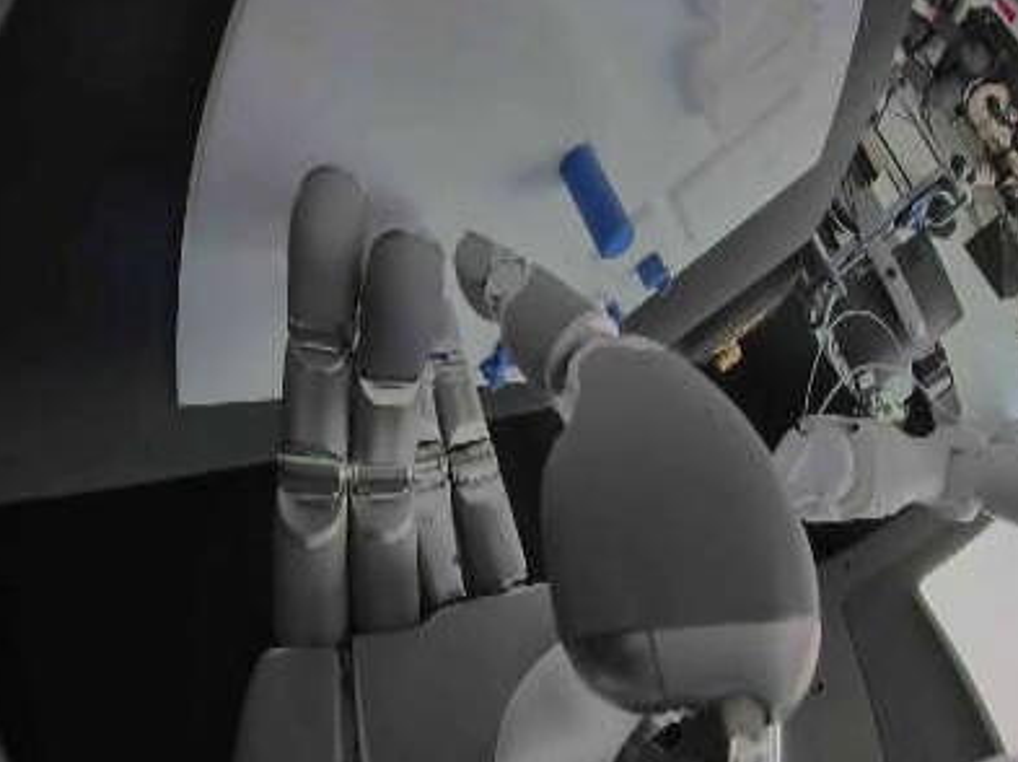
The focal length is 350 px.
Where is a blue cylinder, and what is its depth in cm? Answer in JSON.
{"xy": [602, 208], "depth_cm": 12.1}
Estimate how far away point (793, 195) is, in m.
0.313
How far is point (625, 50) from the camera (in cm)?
10.4
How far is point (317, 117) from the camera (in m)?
0.075
